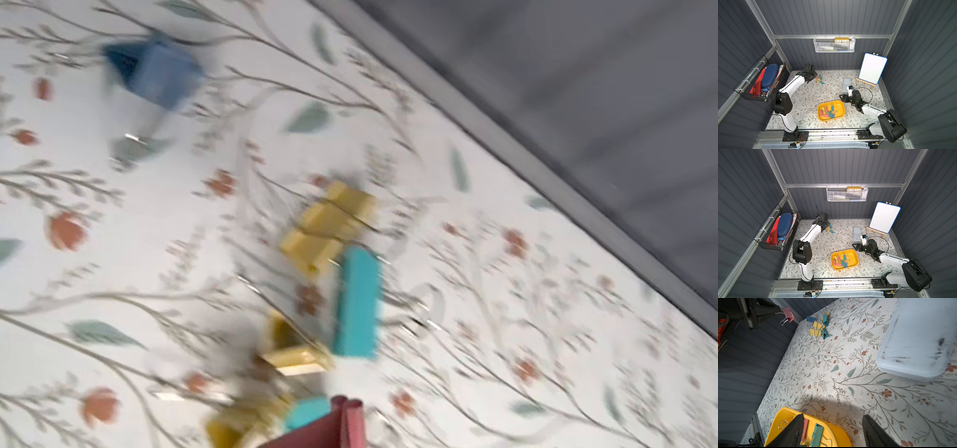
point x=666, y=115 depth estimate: 339 millimeters
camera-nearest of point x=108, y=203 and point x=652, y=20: Point x=108, y=203
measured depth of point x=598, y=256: 381 millimeters
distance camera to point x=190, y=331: 249 millimeters
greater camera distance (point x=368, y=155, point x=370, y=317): Point x=368, y=155
